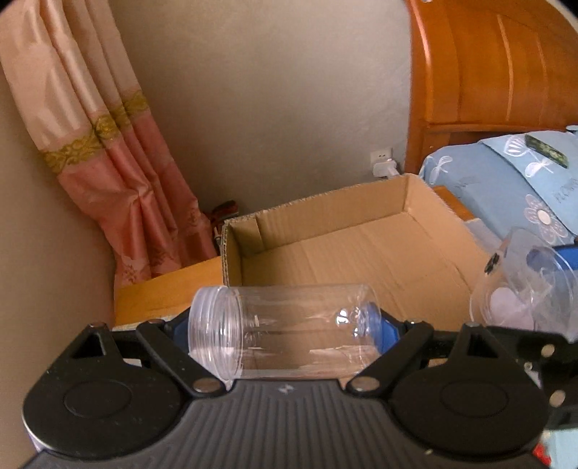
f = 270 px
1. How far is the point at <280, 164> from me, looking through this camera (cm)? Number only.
84.4
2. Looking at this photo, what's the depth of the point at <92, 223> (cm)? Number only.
51.7
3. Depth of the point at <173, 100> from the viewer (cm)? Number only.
63.0
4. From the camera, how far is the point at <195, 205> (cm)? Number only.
67.1
